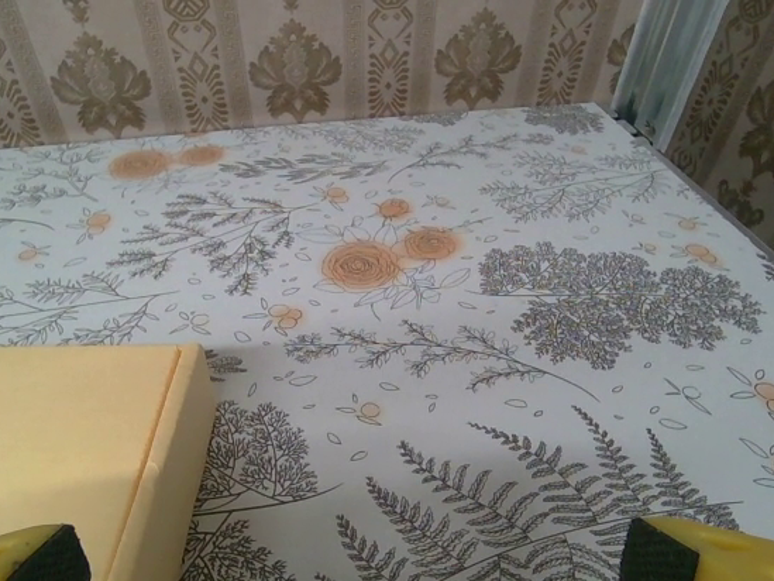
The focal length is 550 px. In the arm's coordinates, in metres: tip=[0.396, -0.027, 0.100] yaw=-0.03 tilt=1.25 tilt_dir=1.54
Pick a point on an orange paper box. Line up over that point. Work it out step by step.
Orange paper box: pixel (35, 437)
Where the gripper would land: below the picture
Gap right in the picture: about -0.094 m
Gap up in the picture: about 0.055 m
Picture right, in the arm's axes = (cos(yaw), sin(yaw)) = (cos(-0.03), sin(-0.03)) = (1.000, -0.030)
Picture up, in the arm's axes = (-sin(yaw), cos(yaw)) = (0.030, 1.000)
Move = gap right * picture right + gap up * picture up = -0.094 * (1.000, -0.030) + 0.055 * (0.030, 1.000) = (-0.092, 0.058) m
Target = tip + move = (0.396, -0.027) + (-0.092, 0.058) = (0.304, 0.031) m
Distance to move = sqrt((-0.092)^2 + 0.058^2) = 0.109 m
Lined up before moving (within 0.02 m)? 0.109 >= 0.02, so no
